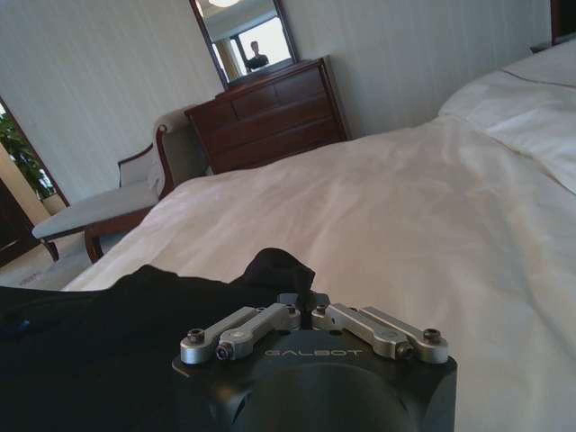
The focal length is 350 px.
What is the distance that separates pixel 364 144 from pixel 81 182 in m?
3.695

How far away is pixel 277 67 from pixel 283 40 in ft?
0.690

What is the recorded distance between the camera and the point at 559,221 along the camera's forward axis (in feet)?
1.433

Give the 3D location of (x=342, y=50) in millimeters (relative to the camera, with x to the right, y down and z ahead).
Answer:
(470, -1355, 2821)

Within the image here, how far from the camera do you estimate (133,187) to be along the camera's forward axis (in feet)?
10.909

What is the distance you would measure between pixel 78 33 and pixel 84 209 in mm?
1582

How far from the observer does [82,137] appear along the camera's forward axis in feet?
11.806

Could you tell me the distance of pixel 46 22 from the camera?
10.285ft

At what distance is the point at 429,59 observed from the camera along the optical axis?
107.68 inches

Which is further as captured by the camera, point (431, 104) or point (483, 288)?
point (431, 104)

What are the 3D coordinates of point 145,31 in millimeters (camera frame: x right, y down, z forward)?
(-1198, -1615, 3012)

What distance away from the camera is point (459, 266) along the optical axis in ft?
1.381

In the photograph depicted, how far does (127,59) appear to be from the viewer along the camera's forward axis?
124.13 inches

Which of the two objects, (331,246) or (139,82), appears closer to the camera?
(331,246)

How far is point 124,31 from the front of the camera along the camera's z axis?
3044 millimetres

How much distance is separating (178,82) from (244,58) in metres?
0.657

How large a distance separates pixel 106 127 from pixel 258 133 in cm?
176.2

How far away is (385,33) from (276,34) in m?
0.858

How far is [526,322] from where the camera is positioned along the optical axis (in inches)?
12.94

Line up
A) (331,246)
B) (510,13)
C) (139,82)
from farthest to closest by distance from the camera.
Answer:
(139,82) → (510,13) → (331,246)

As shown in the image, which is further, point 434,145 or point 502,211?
point 434,145

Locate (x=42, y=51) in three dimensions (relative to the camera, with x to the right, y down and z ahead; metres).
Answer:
(-2.263, -1.569, 3.269)

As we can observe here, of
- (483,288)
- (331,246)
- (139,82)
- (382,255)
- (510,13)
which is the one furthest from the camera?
(139,82)
